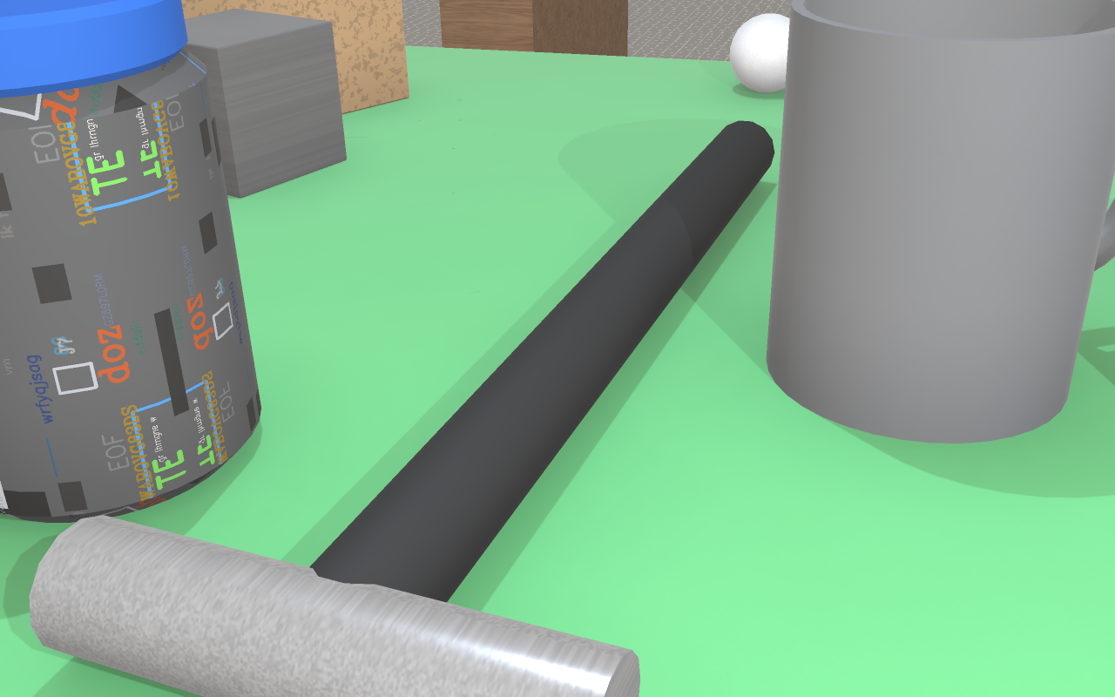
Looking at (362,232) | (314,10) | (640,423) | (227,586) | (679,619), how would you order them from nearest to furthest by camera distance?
(227,586)
(679,619)
(640,423)
(362,232)
(314,10)

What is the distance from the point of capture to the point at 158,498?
265 mm

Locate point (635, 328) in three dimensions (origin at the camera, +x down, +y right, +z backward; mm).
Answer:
(-6, 22, -313)

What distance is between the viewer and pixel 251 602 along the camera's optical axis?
0.645 feet

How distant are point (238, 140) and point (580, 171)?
0.465ft

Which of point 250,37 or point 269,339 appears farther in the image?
point 250,37

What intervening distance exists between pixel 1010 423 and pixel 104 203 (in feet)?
0.72

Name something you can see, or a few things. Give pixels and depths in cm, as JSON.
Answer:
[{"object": "ball", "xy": [761, 52], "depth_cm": 57.2}]

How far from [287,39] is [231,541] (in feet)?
0.89

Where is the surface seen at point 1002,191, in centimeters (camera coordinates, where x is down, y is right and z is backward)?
(-3.5, 10.0, -25.5)

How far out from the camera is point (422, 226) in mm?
430

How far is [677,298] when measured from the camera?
0.37 metres

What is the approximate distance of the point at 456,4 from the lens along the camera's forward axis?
1642 millimetres

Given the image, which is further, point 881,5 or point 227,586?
point 881,5

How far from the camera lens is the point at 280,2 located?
532 millimetres

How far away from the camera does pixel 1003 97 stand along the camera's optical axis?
0.806ft

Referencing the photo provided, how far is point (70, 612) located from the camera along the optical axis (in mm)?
206

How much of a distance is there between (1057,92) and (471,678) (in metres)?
0.18
